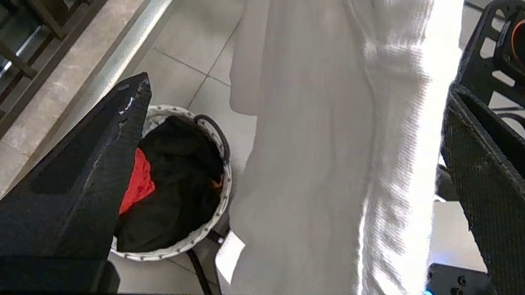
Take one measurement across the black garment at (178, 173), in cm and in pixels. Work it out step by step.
Actual size ≈ 31.1 cm
Opposite edges: (158, 249), (192, 123)
Apparent size = √((192 - 158)² + (249 - 123)²) = 131 px
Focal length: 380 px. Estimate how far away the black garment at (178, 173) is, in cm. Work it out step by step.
Depth = focal length · actual size / apparent size = 380 · 31.1 / 131 = 90.2 cm
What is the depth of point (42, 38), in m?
1.013
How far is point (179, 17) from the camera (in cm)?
147.2
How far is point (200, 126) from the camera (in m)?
0.960
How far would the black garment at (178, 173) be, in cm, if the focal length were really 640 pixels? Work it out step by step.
Depth = focal length · actual size / apparent size = 640 · 31.1 / 131 = 151.9 cm
